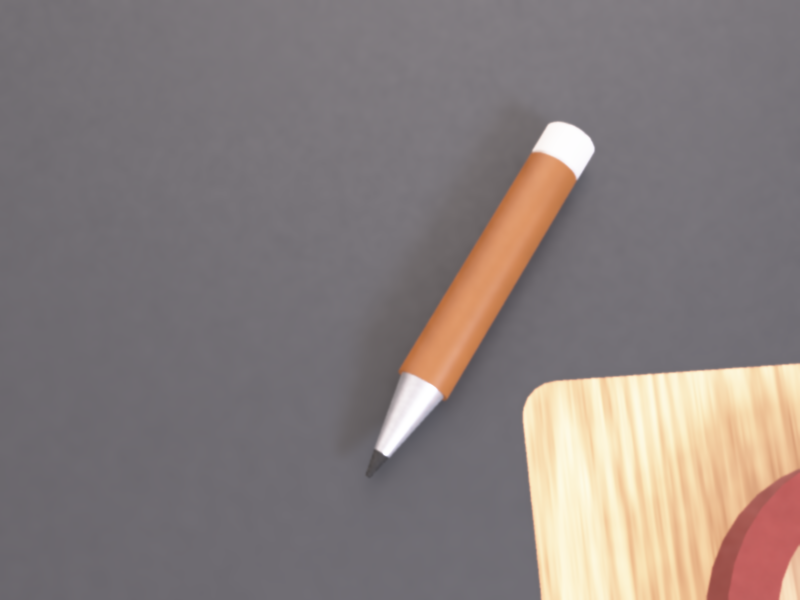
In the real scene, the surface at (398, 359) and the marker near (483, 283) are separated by 3.7 centimetres, point to point.
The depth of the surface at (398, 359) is 36.7 centimetres.
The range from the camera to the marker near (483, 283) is 35.6 centimetres.
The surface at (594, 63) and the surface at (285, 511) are 18.4 centimetres apart.
